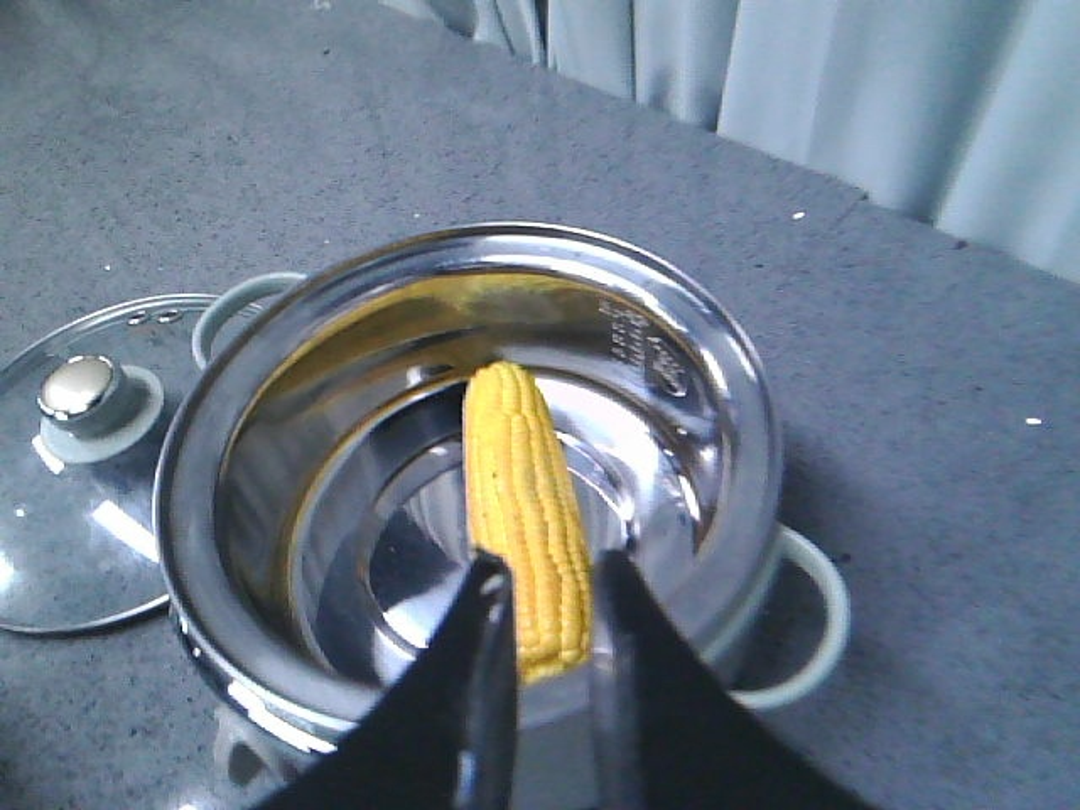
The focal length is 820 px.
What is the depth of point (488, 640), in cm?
9.1
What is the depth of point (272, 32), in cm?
80.1
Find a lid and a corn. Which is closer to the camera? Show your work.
Lid: at (91, 395), depth ≈ 44.4 cm
Corn: at (518, 490), depth ≈ 34.0 cm
Compare the depths: 34.0 < 44.4
Answer: corn
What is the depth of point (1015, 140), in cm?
48.6
